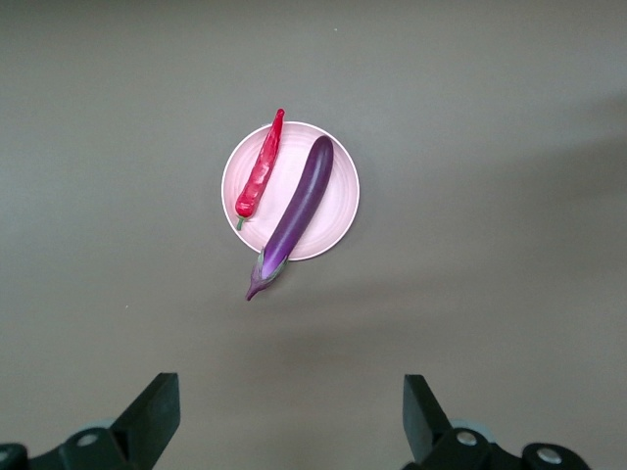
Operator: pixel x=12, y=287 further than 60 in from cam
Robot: no
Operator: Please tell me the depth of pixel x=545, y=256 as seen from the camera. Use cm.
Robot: 56.8 cm
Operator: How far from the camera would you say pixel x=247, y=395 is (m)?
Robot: 0.599 m
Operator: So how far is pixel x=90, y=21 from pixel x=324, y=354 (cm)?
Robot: 60.4 cm
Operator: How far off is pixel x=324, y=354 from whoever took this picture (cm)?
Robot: 59.0 cm
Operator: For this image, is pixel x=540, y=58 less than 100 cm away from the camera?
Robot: yes
